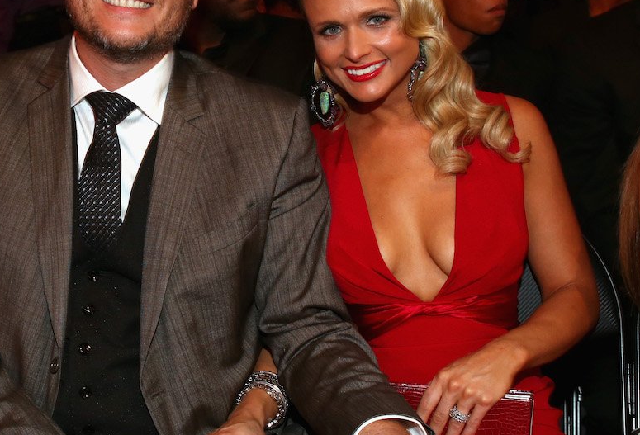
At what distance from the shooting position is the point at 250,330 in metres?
1.87

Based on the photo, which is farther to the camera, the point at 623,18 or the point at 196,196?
the point at 623,18

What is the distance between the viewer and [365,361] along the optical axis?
1.73 metres

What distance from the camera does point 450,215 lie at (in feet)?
7.29

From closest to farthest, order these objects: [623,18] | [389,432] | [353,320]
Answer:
[389,432]
[353,320]
[623,18]

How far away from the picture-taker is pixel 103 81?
1.85 meters

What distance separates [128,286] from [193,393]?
0.23 metres

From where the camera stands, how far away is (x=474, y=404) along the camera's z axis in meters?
1.85

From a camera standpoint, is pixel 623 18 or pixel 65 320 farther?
pixel 623 18

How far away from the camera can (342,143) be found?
2.33m

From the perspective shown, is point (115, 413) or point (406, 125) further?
point (406, 125)

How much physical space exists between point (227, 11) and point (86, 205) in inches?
73.9

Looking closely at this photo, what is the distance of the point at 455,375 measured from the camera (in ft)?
6.14

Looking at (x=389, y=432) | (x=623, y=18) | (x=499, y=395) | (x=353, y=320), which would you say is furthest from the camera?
(x=623, y=18)

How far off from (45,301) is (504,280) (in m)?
1.07

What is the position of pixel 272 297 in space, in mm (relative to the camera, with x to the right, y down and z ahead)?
(-93, 156, 1828)

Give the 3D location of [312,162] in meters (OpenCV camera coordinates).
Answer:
(-0.02, -0.11, 1.89)

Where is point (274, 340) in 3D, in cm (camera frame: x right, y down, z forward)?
(-9, 24, 185)

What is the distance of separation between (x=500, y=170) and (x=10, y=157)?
3.73 feet

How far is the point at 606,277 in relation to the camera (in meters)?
2.15

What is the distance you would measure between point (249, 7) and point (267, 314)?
1902 mm

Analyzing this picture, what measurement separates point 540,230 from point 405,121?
414mm

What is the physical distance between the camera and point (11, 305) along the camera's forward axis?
167 cm
